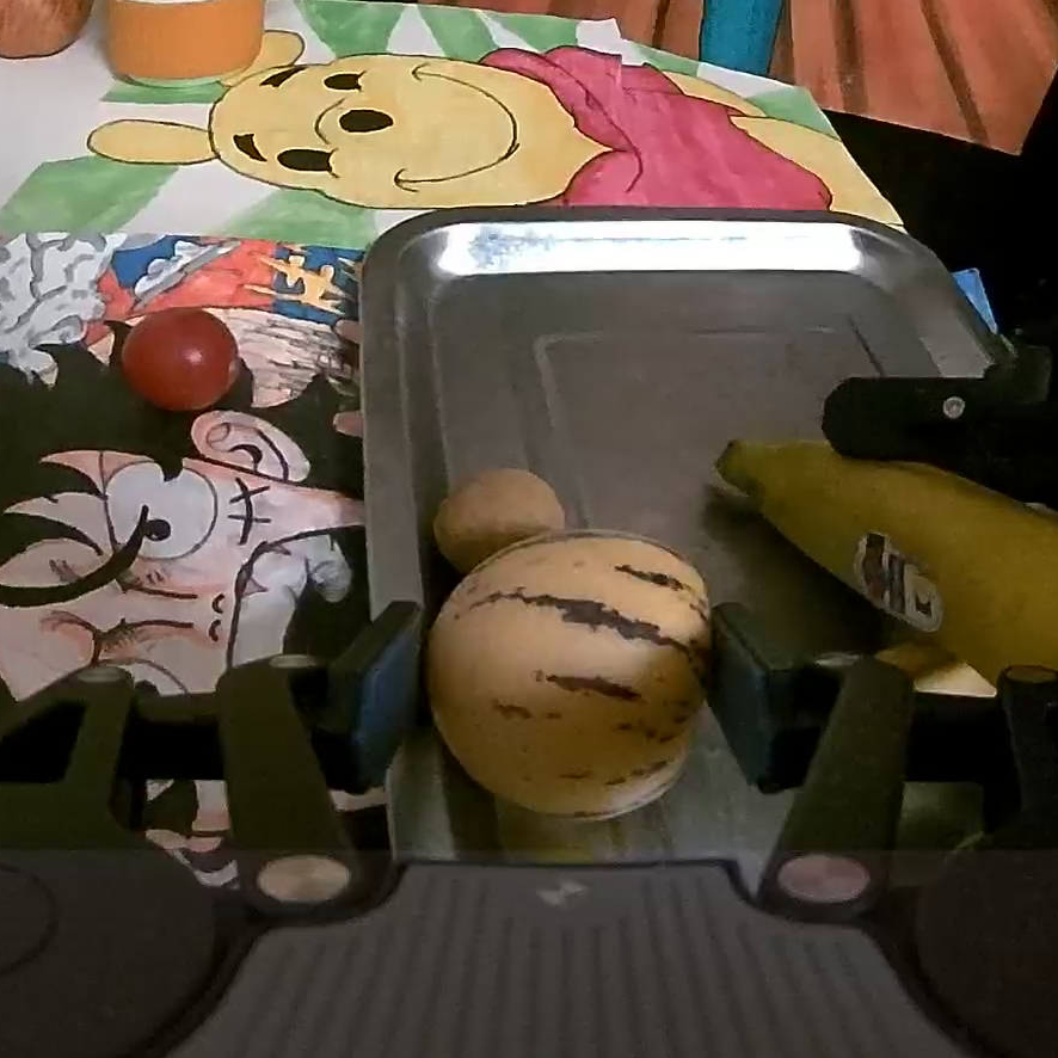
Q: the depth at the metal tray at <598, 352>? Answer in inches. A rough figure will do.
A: 11 in.
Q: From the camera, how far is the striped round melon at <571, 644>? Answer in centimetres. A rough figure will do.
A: 12 cm.
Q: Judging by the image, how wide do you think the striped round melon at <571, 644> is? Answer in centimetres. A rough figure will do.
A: 4 cm.
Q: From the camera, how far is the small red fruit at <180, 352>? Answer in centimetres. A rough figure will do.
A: 21 cm.
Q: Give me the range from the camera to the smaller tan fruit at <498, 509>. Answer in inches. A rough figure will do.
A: 7 in.
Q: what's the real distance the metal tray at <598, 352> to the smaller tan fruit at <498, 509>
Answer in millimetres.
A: 91 mm.
